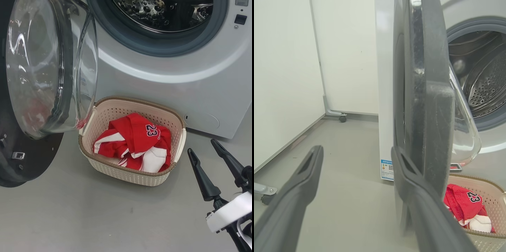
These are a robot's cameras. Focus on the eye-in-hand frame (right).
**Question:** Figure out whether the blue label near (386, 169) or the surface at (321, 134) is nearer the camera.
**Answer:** the blue label near (386, 169)

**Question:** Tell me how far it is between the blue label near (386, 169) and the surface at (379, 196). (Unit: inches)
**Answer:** 4.9 inches

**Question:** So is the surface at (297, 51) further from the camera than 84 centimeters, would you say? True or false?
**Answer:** true

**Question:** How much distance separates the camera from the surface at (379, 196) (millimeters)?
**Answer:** 752 millimeters

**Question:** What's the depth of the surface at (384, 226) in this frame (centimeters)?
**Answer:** 62.3 centimeters

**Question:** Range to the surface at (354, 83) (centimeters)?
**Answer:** 131.9 centimeters

